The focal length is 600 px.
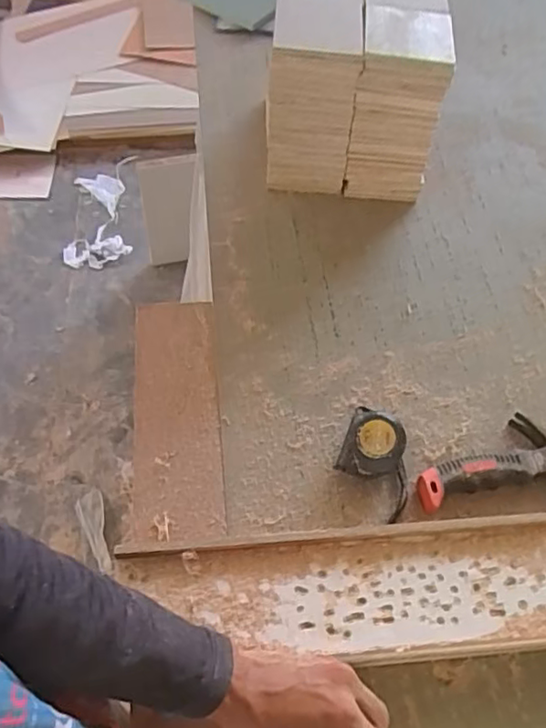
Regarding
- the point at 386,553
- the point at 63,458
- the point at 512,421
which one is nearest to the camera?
the point at 386,553

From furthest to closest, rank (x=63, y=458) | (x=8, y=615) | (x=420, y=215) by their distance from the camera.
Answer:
(x=63, y=458) > (x=420, y=215) > (x=8, y=615)

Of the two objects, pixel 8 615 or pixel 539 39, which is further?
pixel 539 39

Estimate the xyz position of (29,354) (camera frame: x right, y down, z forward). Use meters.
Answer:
(-0.636, -0.023, 1.552)

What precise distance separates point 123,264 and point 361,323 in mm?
1175

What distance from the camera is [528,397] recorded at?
658 mm

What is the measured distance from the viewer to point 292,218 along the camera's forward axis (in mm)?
777

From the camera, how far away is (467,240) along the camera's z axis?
0.77 meters

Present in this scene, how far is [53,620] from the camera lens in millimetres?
350

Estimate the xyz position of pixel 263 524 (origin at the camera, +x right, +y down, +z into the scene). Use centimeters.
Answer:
(-0.9, 15.4, 57.1)

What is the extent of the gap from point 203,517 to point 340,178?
18.02 inches

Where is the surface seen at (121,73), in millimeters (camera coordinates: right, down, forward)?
(-482, -921, 1929)

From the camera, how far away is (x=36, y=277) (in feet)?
5.54

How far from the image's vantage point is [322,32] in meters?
0.76

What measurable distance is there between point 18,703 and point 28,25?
213.5 centimetres

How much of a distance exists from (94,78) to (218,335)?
5.189ft

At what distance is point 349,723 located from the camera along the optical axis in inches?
15.76

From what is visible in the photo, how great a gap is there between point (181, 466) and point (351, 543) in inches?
7.20

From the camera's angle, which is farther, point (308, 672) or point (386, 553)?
point (386, 553)

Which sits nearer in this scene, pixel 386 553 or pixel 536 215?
pixel 386 553

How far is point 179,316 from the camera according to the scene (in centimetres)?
68.0

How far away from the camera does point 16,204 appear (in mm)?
1833

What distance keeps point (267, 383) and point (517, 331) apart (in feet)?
0.97
